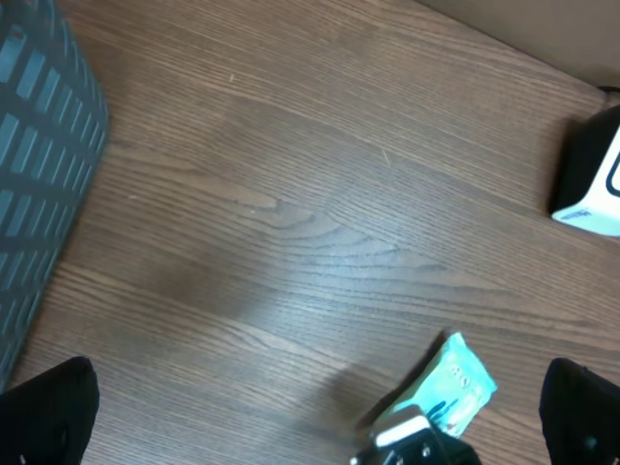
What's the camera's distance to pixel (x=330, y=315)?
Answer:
41.5 cm
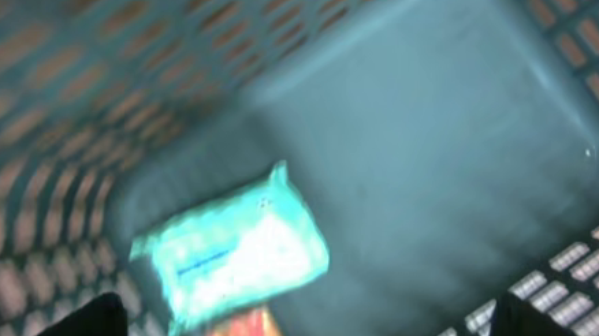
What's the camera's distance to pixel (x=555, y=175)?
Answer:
33.1 cm
